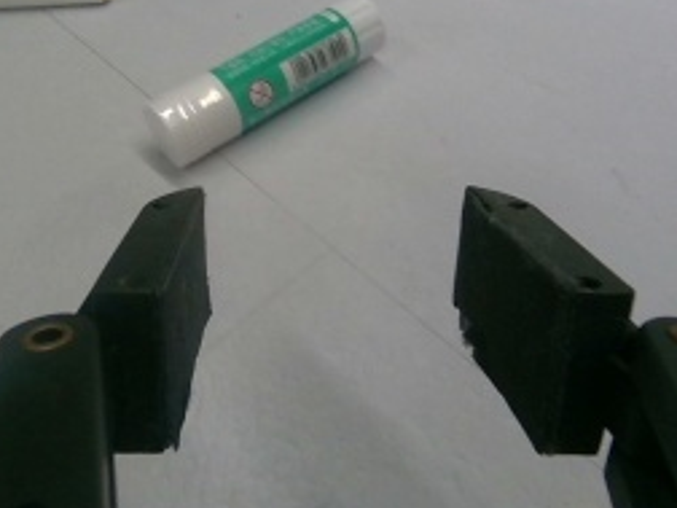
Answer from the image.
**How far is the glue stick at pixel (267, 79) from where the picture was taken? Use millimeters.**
Looking through the camera, the glue stick at pixel (267, 79) is about 206 millimeters away.

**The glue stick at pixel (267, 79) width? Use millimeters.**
The glue stick at pixel (267, 79) measures 24 millimeters across.

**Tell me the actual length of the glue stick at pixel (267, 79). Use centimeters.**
The overall length of the glue stick at pixel (267, 79) works out to 9.6 centimeters.

